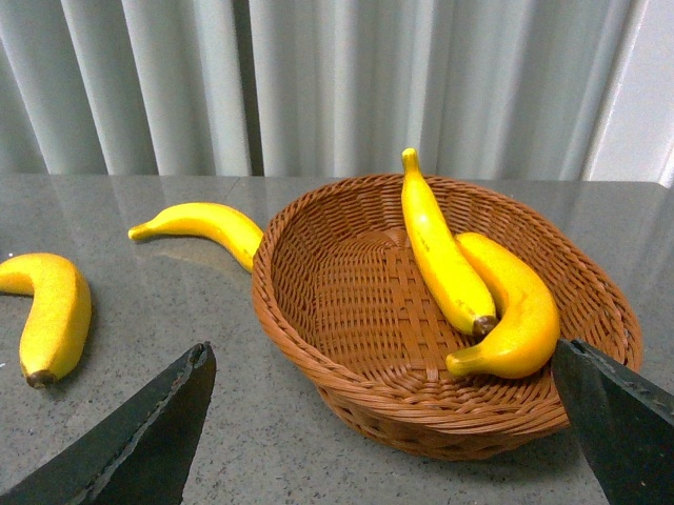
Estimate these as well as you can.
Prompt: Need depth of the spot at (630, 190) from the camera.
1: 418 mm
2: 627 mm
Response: 2: 627 mm

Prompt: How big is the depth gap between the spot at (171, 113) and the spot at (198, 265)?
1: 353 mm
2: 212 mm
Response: 2: 212 mm

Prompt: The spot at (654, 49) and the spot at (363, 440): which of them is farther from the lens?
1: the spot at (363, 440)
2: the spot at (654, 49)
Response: 2: the spot at (654, 49)

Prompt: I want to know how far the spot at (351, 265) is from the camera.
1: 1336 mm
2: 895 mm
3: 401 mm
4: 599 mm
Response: 3: 401 mm

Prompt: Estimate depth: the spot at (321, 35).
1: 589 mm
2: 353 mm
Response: 1: 589 mm

